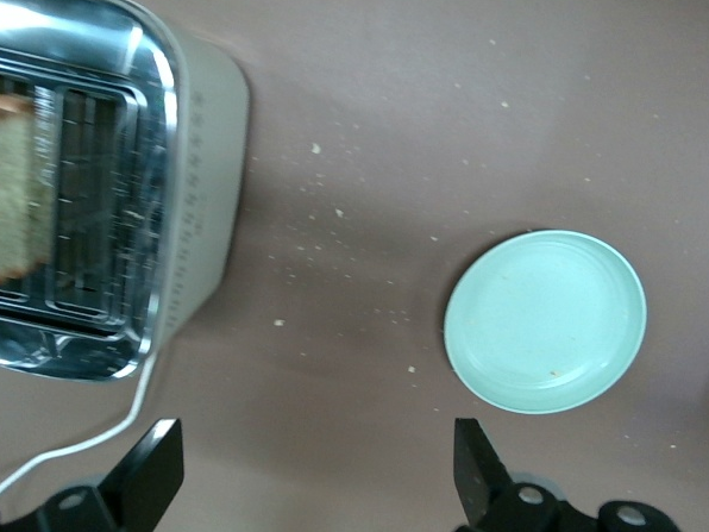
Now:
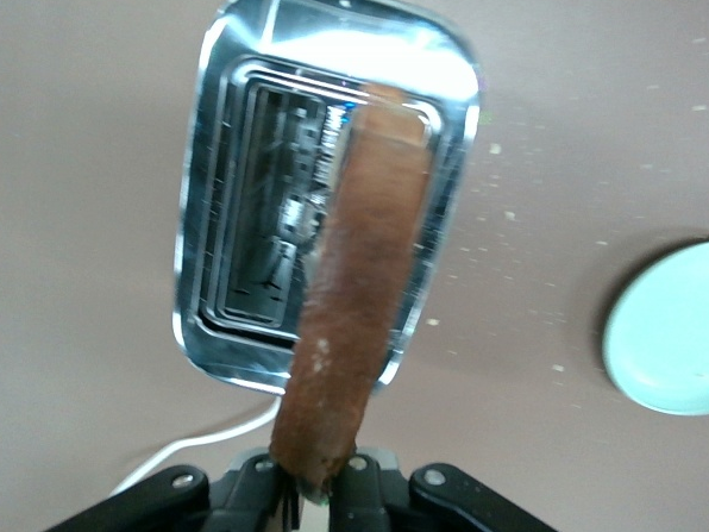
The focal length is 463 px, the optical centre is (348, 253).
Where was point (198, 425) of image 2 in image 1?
[60, 435]
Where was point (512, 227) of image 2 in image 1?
[343, 225]
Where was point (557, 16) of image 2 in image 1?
[357, 22]
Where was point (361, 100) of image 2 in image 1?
[63, 79]
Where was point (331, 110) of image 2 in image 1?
[37, 88]
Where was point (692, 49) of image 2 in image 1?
[487, 50]
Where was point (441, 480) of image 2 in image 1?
on the gripper
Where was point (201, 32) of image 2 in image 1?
hidden
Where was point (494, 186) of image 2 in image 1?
[320, 184]
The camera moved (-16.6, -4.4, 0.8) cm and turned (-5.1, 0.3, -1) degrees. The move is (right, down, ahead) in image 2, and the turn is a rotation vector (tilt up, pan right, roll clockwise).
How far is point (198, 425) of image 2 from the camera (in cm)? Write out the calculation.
Same point in image 1: (60, 435)
Lens distortion: small
Corrected for the turn = (60, 435) rotated by (5.1, -0.3, 1) degrees = (63, 385)
Parallax in x = 63 - 198 = -135 px
Pixels from centre = 63 - 348 = -285 px
Depth = (focal length * move right - pixels from centre * move ahead) / parallax = (463 * (-16.6) - (-285) * 0.8) / (-135) = (-7685.8 - (-228)) / (-135) = -7457.8 / (-135) = 55.2 cm
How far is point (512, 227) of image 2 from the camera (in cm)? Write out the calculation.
Same point in image 1: (343, 225)
Lens distortion: small
Corrected for the turn = (343, 225) rotated by (5.1, -0.3, 1) degrees = (341, 183)
Parallax in x = 341 - 512 = -171 px
Pixels from centre = 341 - 348 = -7 px
Depth = (focal length * move right - pixels from centre * move ahead) / parallax = (463 * (-16.6) - (-7) * 0.8) / (-171) = (-7685.8 - (-5.6)) / (-171) = -7680.2 / (-171) = 44.9 cm
